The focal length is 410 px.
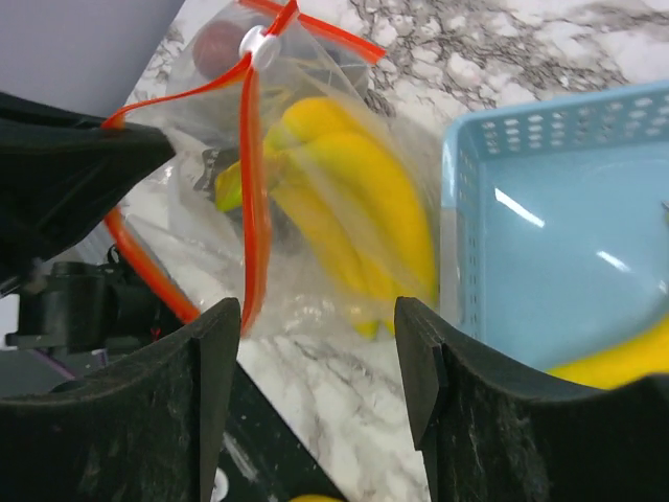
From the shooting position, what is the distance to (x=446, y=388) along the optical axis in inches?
3.37

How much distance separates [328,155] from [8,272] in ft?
0.598

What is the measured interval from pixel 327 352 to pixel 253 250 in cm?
24.3

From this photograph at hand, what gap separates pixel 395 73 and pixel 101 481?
0.401 meters

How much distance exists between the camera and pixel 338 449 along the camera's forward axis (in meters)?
0.384

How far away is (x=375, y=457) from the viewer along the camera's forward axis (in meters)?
0.368

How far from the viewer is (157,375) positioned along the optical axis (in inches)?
3.12

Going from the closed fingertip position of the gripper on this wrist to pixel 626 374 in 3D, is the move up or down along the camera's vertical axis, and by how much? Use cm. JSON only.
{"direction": "down", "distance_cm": 6.1}

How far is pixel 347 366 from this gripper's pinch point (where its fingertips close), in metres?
0.255

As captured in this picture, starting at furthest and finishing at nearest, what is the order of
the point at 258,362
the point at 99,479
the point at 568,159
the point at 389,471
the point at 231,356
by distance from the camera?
the point at 258,362, the point at 389,471, the point at 568,159, the point at 231,356, the point at 99,479

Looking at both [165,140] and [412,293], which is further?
[412,293]

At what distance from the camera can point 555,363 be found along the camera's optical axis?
313 millimetres

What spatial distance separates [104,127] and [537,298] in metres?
0.313

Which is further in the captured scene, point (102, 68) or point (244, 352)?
point (102, 68)

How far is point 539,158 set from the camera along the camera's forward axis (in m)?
0.327

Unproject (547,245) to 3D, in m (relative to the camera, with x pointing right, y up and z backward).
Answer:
(0.165, 0.006, -0.320)

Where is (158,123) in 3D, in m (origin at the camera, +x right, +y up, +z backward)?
(-0.098, 0.071, -0.225)

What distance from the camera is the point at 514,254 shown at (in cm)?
33.0

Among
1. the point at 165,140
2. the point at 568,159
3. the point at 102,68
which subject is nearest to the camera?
the point at 165,140

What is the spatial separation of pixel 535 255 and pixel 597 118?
108mm

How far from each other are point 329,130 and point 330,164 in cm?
2.3

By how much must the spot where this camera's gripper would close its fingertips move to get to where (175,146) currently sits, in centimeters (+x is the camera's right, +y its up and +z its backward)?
(-8.4, 7.8, -8.1)

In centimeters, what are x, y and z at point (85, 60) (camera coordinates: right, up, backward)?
(-33.2, 25.4, -53.7)

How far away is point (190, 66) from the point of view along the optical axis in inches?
15.05

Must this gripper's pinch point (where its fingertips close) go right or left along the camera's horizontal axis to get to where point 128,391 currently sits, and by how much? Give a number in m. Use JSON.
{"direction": "left", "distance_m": 0.028}

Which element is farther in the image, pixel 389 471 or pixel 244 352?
pixel 244 352

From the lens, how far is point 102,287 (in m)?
0.410
